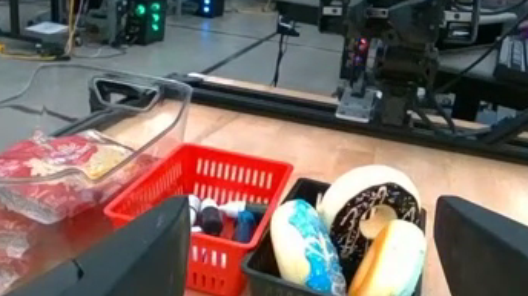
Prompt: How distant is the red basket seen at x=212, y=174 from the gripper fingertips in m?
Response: 0.381 m.

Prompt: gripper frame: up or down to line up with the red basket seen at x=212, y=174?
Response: Down.

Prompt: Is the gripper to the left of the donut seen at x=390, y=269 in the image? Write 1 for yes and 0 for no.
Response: 1

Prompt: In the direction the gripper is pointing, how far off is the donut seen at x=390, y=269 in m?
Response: 0.164 m.

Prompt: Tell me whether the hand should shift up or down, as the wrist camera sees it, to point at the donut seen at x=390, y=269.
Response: Down.

